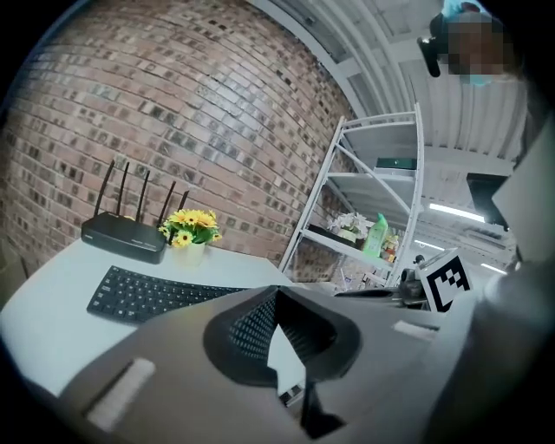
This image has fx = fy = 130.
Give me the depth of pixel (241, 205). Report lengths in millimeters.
636

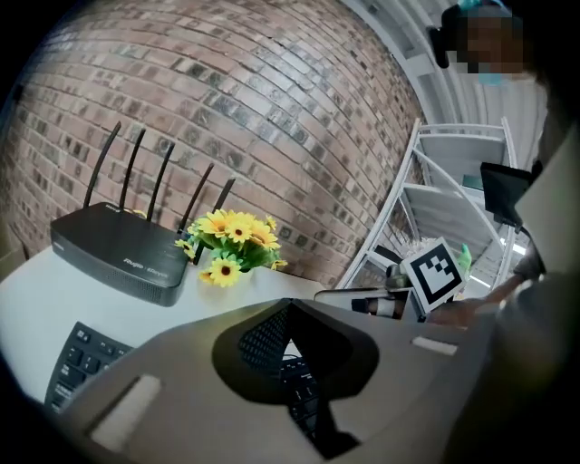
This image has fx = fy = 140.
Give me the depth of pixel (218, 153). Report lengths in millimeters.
320

